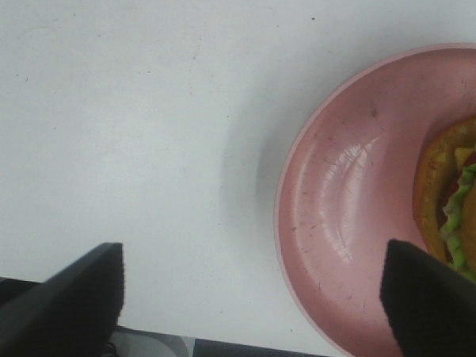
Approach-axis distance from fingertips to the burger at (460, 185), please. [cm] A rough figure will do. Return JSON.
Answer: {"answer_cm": 8}
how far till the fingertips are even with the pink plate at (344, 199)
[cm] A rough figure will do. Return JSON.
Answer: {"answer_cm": 14}
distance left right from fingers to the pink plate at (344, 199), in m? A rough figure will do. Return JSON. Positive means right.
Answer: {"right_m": 0.06}
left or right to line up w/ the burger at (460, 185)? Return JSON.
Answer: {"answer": "right"}
